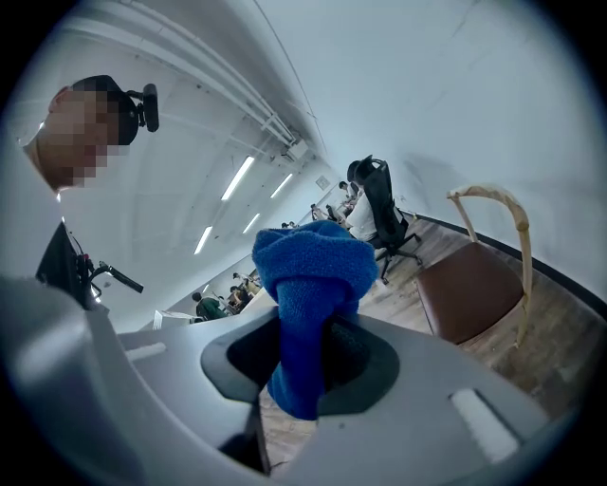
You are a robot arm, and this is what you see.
**Question:** Can you tell me whether the cloth seen at (312,276) or point (199,193) is closer to the camera?
**Answer:** The cloth seen at (312,276).

**Question:** For the log: distance between the cloth seen at (312,276) and point (350,245)?
**Answer:** About 2.9 cm.

**Question:** Depth-wise, which is further back, point (376,292) or point (350,245)?
**Answer:** Point (376,292).

**Question:** Measure point (348,324) to point (342,263), straight line.
**Answer:** About 3.5 cm.

**Question:** How far is it from point (259,260) over to point (288,320)?
**Answer:** About 4.0 cm.

